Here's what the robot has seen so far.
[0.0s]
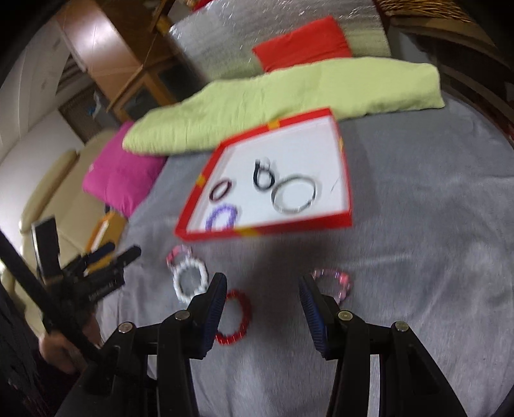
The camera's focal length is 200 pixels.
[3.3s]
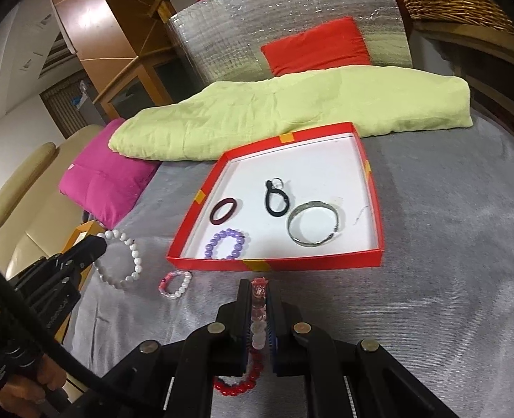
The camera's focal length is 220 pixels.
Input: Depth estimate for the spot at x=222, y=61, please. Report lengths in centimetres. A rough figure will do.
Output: ~85 centimeters.
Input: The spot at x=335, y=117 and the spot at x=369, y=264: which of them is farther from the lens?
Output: The spot at x=335, y=117.
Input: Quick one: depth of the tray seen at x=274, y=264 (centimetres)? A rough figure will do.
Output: ~21 centimeters.
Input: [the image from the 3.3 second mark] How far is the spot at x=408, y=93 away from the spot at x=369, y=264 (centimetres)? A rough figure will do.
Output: ~33 centimeters.
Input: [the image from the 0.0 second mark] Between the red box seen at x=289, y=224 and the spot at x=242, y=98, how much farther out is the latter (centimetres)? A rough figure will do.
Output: ~20 centimeters.
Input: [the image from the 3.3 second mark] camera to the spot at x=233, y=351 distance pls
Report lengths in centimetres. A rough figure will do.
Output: ~6 centimeters.
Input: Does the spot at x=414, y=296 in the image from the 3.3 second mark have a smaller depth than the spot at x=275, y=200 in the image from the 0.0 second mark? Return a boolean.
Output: True
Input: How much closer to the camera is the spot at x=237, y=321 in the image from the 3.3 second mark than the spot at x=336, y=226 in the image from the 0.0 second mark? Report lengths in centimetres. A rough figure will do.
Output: 13 centimeters.
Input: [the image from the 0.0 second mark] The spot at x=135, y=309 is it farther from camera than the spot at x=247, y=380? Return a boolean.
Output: True
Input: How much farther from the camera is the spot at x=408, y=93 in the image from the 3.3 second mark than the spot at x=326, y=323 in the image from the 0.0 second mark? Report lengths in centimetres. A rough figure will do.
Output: 22 centimeters.
